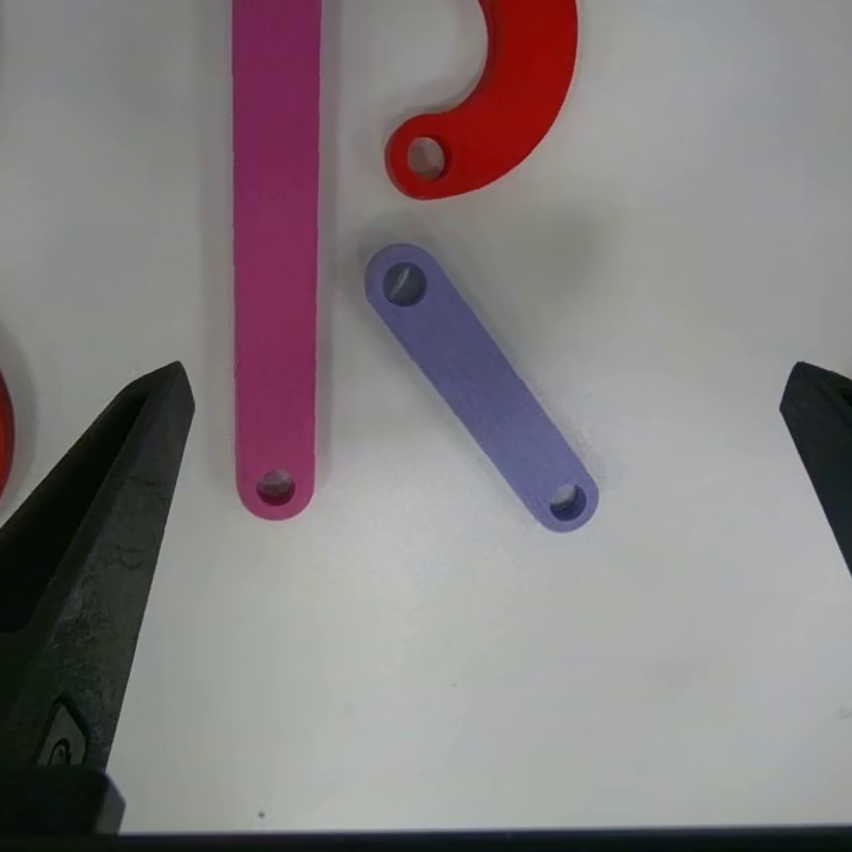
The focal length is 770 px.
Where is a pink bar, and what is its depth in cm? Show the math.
Pixel: (265, 75)
Opposite edges: (234, 259), (317, 259)
Size in the image = 317 - 234 = 83 px
Physical size ≈ 1.8 cm
Depth = focal length · physical size / size in the image = 770 · 1.8 / 83 = 16.7 cm
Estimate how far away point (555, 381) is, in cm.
19.7
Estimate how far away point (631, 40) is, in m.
0.179
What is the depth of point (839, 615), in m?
0.238
